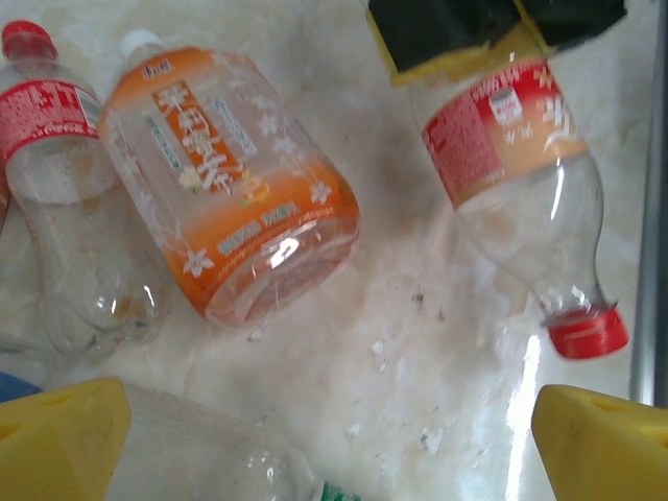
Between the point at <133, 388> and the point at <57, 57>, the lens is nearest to the point at <133, 388>.
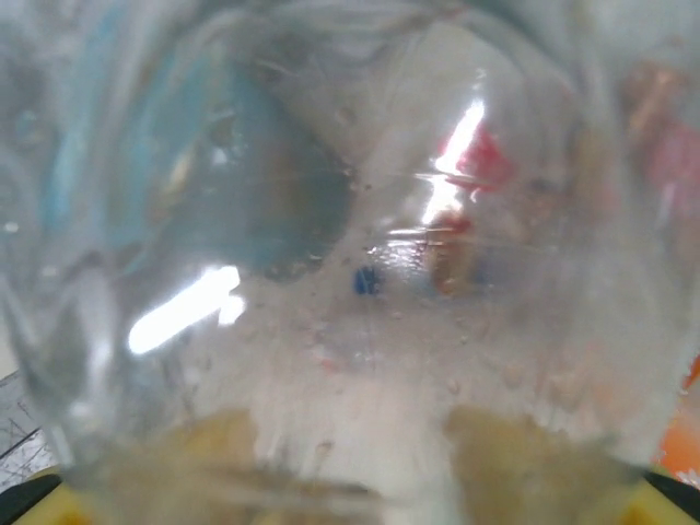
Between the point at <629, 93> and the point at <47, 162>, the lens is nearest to the point at <629, 93>.
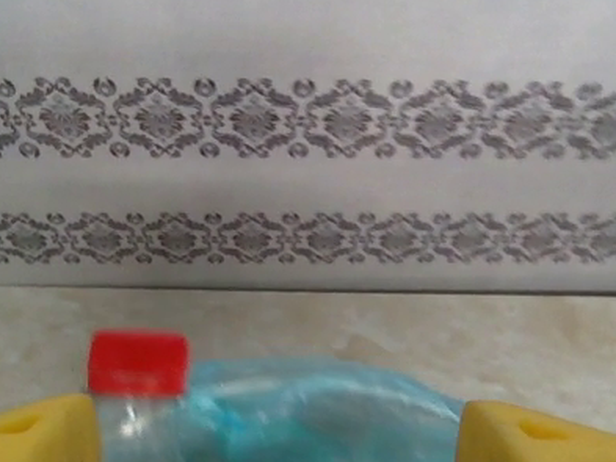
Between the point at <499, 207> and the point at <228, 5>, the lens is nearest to the point at <228, 5>.
